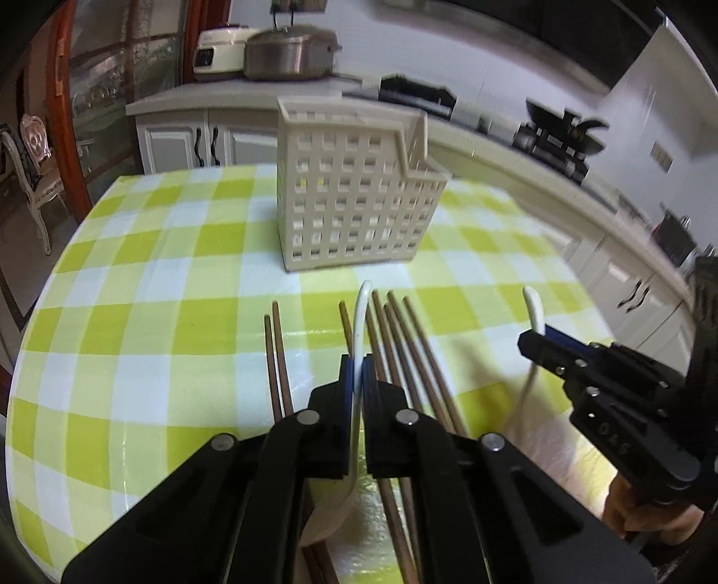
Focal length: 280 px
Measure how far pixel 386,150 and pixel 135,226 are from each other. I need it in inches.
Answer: ~12.8 in
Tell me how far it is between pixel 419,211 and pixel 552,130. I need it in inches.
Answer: ~28.0 in
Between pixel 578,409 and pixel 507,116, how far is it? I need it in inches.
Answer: ~46.5 in
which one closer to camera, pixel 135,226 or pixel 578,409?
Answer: pixel 578,409
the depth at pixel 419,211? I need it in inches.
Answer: ~9.9 in
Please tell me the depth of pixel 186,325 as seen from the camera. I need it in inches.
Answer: ~8.0 in
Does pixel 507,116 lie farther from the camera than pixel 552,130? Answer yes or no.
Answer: yes
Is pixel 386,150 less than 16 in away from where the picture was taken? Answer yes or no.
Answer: yes
